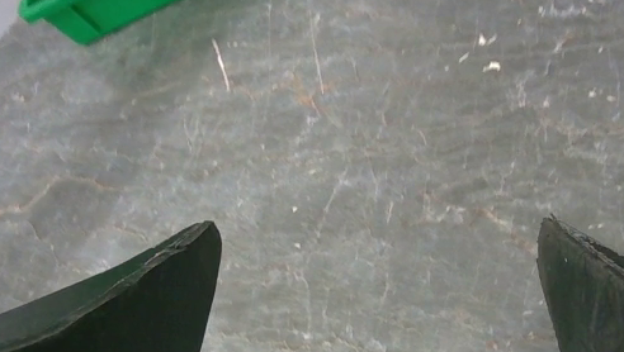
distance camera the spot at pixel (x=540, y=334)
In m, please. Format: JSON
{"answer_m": 0.247}
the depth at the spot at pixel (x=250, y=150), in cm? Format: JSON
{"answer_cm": 39.9}
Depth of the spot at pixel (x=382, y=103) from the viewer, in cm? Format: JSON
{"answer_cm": 36.3}
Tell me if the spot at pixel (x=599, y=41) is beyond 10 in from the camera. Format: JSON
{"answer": true}
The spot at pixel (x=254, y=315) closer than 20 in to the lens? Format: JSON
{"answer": true}
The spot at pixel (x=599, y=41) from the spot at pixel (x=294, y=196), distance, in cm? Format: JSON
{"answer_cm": 21.1}
